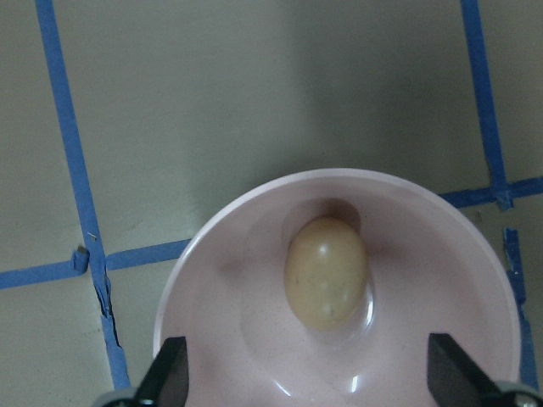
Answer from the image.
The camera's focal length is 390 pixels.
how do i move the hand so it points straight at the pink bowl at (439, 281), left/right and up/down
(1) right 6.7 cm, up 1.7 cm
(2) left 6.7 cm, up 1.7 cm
1
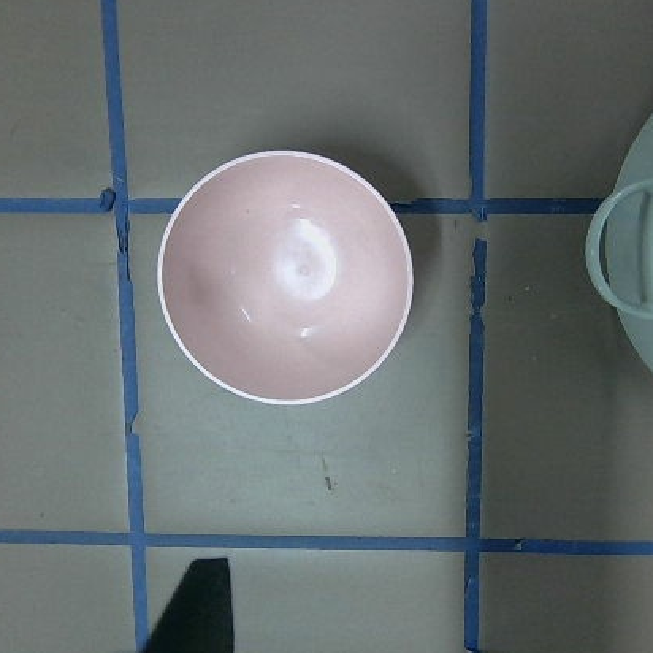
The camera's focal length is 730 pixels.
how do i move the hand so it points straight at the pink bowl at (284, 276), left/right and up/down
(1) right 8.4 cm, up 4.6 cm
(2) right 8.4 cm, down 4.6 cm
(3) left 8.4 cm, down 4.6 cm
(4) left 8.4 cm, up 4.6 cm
4
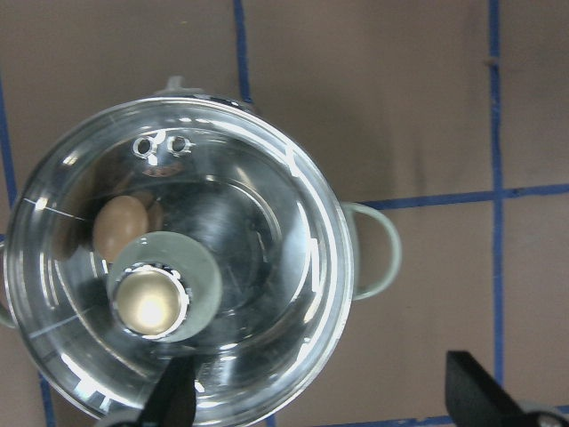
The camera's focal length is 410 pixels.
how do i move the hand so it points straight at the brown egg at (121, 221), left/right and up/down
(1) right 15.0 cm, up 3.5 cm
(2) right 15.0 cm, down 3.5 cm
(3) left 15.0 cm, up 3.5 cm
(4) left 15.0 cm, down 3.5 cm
3
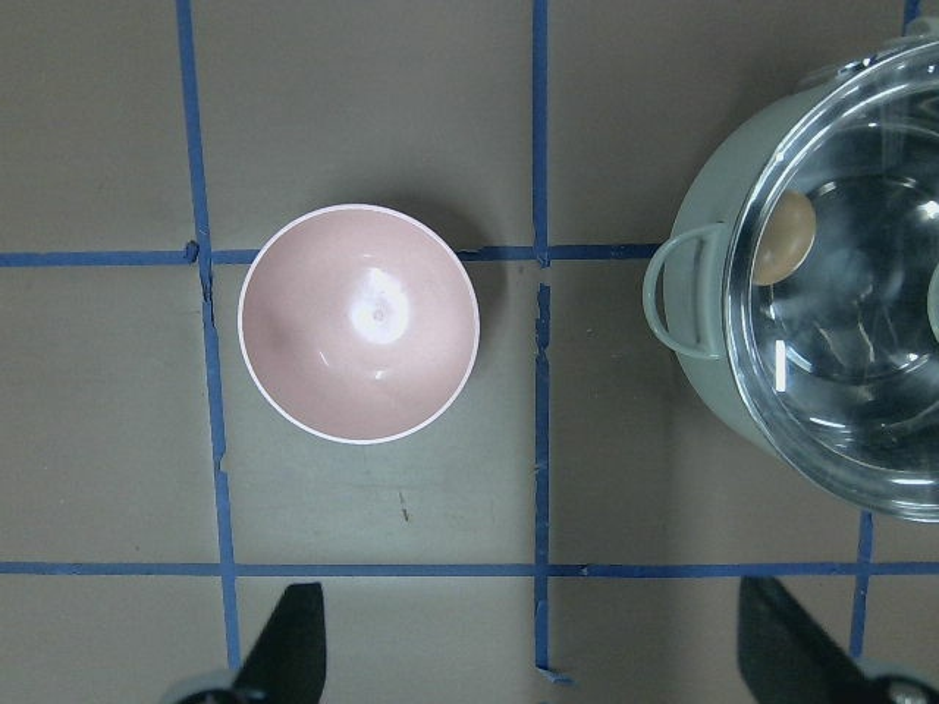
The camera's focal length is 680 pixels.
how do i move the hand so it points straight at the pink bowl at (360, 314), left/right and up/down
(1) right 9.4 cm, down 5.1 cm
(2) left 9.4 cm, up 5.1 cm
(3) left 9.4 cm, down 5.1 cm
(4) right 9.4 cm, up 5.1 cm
2
